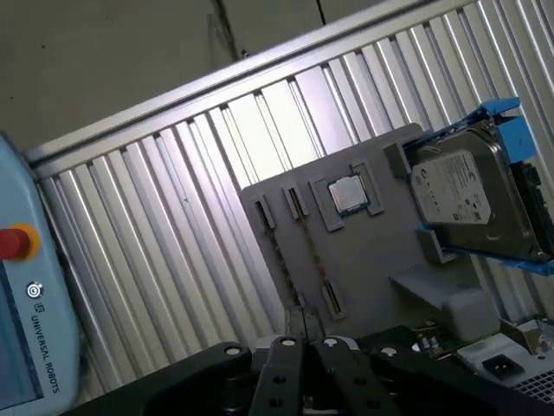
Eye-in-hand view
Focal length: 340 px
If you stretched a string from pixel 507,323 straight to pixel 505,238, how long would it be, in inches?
~3.0 inches
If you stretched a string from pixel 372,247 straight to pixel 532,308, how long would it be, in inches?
~7.6 inches
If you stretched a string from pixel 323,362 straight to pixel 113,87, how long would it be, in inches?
~49.8 inches
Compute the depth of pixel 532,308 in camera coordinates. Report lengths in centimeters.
~37.2 centimeters
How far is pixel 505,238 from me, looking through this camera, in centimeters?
~24.2 centimeters
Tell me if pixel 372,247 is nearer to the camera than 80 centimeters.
Yes
